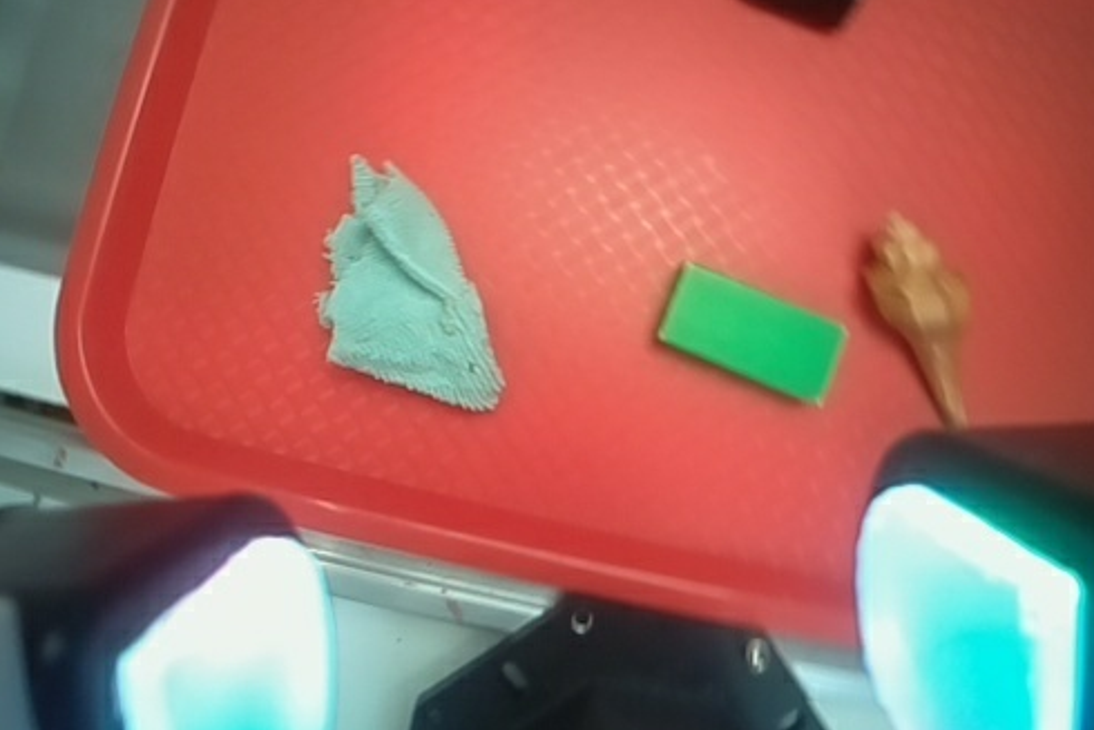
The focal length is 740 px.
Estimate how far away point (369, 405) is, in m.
0.252
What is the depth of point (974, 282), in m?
0.274
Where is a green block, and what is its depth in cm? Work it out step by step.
Position in the image: (778, 344)
Endpoints: (671, 300), (836, 368)
Size in pixels = √((836 − 671)² + (368 − 300)²) = 178 px
Actual size ≈ 6.2 cm
Distance = focal length × actual size ÷ size in pixels = 740 × 6.2 ÷ 178 = 25.8 cm
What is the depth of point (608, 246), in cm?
26.4
